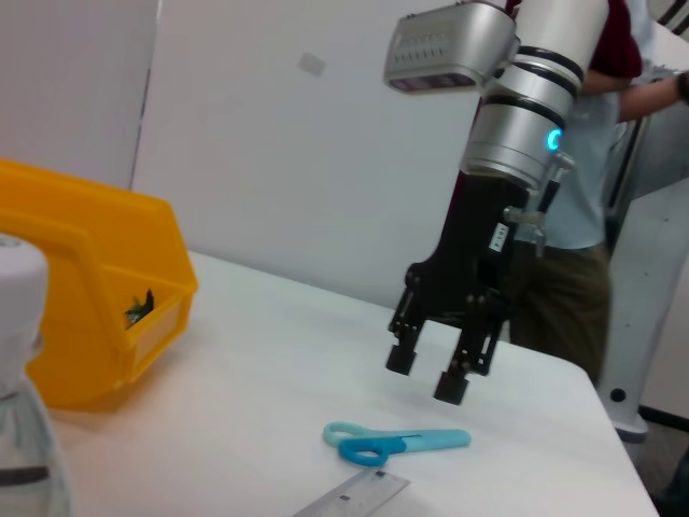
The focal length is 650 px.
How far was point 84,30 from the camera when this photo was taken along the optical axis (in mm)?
766

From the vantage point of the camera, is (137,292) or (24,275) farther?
(137,292)

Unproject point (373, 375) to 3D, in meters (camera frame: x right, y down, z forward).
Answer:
(0.032, 0.102, 0.587)

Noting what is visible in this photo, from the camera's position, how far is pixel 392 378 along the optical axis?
0.59 m

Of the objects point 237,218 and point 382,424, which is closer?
point 382,424

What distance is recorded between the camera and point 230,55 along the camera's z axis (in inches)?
31.38

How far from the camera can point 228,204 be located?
83.7 centimetres

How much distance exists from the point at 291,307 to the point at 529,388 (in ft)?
0.85

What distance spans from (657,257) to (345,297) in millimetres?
1395

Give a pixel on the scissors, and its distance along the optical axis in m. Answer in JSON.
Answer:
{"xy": [392, 441], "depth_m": 0.463}

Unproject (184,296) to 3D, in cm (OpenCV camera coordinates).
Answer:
(-11.5, 2.7, 49.5)

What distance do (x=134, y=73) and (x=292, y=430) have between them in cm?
53.2

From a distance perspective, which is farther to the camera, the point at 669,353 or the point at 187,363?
the point at 669,353

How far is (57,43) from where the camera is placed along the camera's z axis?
2.547 ft

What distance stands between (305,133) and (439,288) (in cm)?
37.9

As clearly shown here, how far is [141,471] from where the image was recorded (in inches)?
14.68

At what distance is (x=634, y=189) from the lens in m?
1.86

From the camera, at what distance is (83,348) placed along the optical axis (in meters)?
0.39
